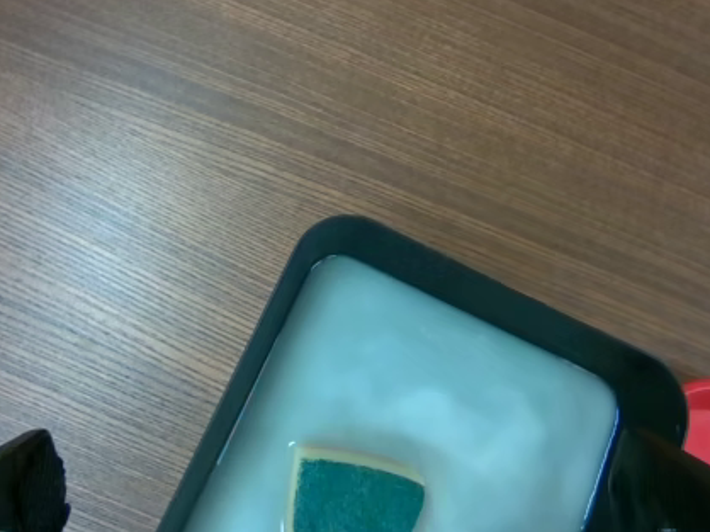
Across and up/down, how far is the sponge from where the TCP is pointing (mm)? Right by 8 mm, down by 109 mm.
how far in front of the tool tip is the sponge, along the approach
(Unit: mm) Around 90 mm.
